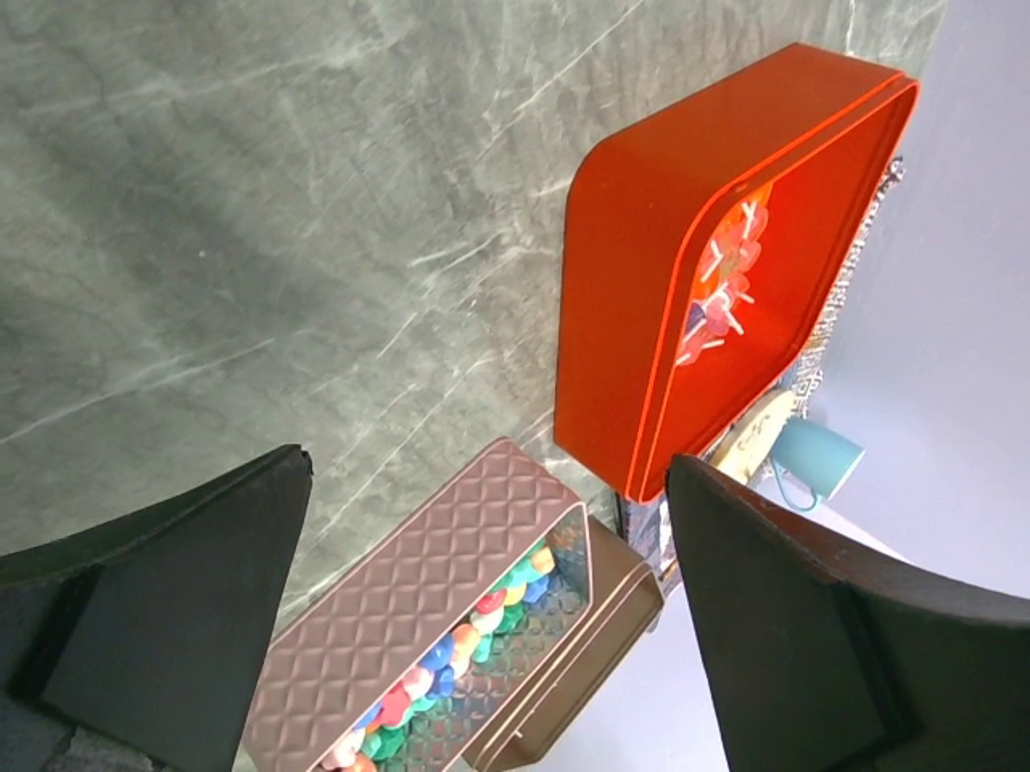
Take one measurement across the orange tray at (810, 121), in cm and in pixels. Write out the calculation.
Actual span ≈ 22.6 cm
Edge pixels: (593, 470), (788, 47)
Apparent span = √((788 − 593)² + (470 − 47)²) = 466 px
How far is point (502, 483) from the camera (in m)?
0.291
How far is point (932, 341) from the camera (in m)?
0.683
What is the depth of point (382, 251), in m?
0.190
